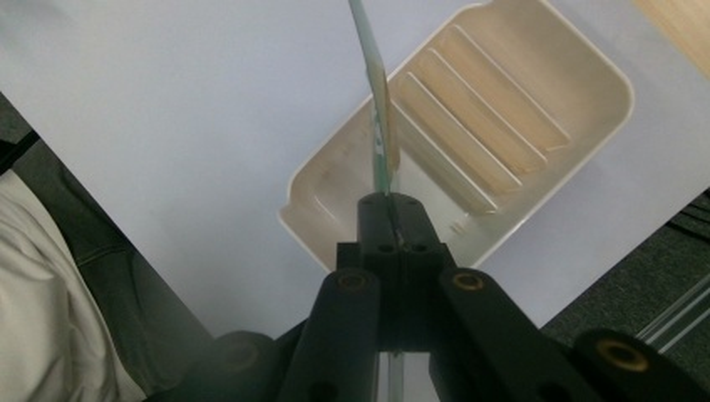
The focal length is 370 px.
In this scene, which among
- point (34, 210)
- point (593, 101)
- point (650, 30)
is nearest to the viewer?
point (593, 101)

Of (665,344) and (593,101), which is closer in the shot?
(593,101)

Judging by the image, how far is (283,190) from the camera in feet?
1.153

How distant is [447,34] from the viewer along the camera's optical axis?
0.290 metres

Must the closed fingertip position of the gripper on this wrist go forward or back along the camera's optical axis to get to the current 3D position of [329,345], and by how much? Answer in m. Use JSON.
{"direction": "back", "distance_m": 0.055}

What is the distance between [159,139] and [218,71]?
0.296 feet

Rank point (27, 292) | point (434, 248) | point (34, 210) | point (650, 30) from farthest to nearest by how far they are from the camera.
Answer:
point (34, 210) → point (27, 292) → point (650, 30) → point (434, 248)

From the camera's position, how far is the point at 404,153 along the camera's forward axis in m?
0.337

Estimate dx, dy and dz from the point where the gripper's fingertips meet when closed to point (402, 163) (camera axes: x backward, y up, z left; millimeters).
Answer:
(-225, 41, -36)

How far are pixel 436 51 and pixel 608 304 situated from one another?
3.393 ft

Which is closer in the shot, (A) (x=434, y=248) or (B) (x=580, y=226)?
(A) (x=434, y=248)

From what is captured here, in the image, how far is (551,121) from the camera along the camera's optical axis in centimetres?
28.0

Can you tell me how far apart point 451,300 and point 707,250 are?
1297mm

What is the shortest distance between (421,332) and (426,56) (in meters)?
0.261

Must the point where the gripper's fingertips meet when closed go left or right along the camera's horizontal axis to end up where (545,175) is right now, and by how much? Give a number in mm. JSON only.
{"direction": "right", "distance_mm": 133}

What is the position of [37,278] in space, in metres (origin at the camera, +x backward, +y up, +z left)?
(-0.444, -0.096, 0.389)

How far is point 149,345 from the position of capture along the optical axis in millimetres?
474

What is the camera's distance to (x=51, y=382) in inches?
17.55

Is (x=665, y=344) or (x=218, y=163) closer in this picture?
(x=218, y=163)

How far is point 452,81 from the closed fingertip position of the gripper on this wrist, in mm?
226

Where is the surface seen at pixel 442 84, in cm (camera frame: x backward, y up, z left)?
(-30.3, 9.7, -7.4)

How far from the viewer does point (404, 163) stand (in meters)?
0.337

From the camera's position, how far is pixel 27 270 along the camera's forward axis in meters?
0.443

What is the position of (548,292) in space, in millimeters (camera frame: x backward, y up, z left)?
(-335, -85, -179)

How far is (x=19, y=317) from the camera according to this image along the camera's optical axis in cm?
42.9

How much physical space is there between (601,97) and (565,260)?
149 millimetres

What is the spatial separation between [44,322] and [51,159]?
0.211 m
